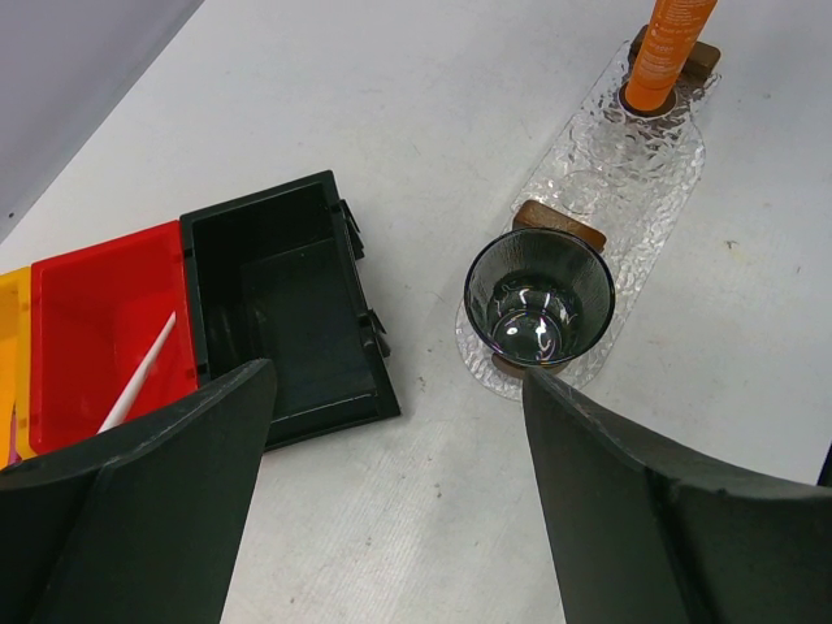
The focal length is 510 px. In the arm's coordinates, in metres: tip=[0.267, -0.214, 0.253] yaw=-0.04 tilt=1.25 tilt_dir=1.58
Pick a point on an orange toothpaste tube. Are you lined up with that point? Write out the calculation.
Orange toothpaste tube: at (677, 22)
Spot straight below the gripper: (454, 458)
Error right in the image: about 0.149 m
Error up in the image: about 0.237 m
Image right, in the arm's axes = (cos(yaw), sin(yaw)) = (cos(-0.04), sin(-0.04)) = (0.999, -0.040)
Image up, in the arm's axes = (-sin(yaw), cos(yaw)) = (0.040, 0.999)
Move = error right * image right + error up * image up = 0.149 * (0.999, -0.040) + 0.237 * (0.040, 0.999) = (0.158, 0.231) m
Target = tip + move = (0.267, -0.214) + (0.158, 0.231) = (0.425, 0.017) m
Distance to move = sqrt(0.158^2 + 0.231^2) = 0.280 m
Lined up (within 0.02 m)? 0.280 >= 0.02, so no
